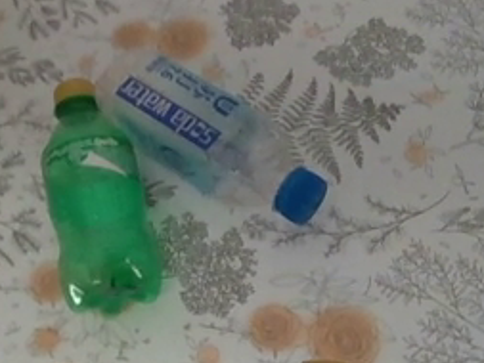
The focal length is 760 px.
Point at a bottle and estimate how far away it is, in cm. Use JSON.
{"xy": [92, 178], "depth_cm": 45.5}
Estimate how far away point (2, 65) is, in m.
0.595
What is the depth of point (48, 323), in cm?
47.7
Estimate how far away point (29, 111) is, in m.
0.566
